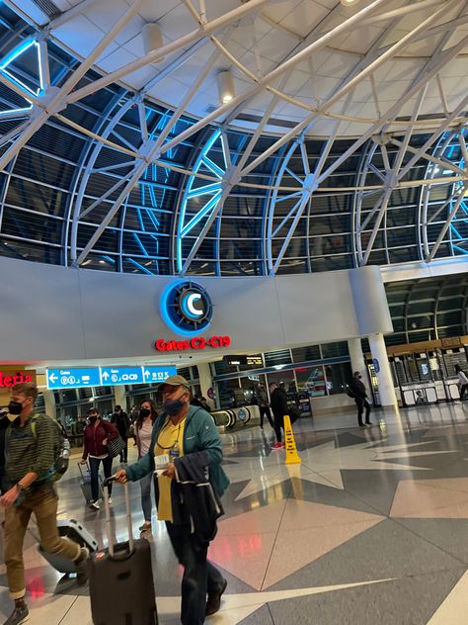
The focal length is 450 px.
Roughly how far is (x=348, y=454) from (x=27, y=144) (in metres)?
14.7

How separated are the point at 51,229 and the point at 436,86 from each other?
663 inches

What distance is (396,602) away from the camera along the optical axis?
126 inches

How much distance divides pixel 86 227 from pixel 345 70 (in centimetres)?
1172

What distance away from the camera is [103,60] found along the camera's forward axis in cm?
1388

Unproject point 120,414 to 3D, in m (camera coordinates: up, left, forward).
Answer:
(-3.45, 3.82, 15.11)

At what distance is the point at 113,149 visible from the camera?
17.8m

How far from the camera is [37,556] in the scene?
5867 mm

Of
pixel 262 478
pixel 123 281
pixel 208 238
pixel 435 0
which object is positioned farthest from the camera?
pixel 208 238

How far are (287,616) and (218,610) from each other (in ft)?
1.82

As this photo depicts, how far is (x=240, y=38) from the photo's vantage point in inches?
535

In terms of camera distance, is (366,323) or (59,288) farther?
(366,323)

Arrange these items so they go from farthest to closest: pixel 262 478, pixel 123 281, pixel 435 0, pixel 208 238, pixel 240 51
pixel 208 238 > pixel 123 281 > pixel 240 51 > pixel 435 0 > pixel 262 478

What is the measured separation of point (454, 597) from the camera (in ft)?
10.3

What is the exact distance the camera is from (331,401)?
2672cm

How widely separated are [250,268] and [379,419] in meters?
10.4

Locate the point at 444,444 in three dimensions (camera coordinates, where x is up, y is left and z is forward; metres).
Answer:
(-2.68, -4.29, 9.12)

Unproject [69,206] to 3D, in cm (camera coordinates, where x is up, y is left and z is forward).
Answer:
(419, 648, 1766)

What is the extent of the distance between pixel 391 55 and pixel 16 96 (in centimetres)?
1166

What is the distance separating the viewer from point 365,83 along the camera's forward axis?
1695 centimetres

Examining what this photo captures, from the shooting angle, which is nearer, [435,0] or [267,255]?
[435,0]

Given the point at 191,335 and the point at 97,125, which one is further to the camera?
the point at 191,335

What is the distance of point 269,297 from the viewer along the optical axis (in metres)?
22.2
